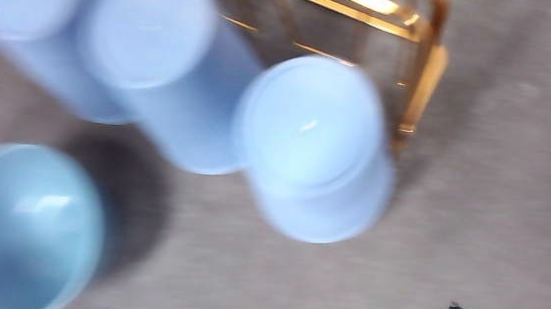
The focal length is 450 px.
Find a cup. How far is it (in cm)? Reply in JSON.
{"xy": [309, 128], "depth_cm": 17.6}
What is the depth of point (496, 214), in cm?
29.3
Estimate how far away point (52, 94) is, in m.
0.369
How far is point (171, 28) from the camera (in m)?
0.191
